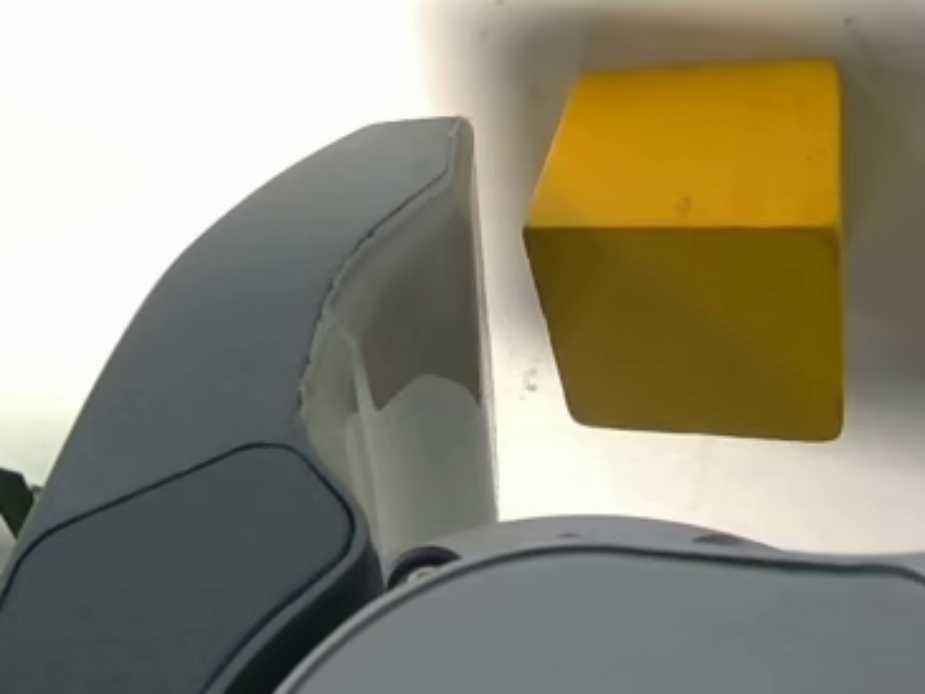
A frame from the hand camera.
> Would you say the yellow cube is wider than 9 centimeters? Answer yes or no.
No
> Please estimate the real-world length of the yellow cube, taking its longest visible dimension. (in centimeters)
5.5 centimeters
> How far away from the viewer does the yellow cube sit? (in centimeters)
11.9 centimeters
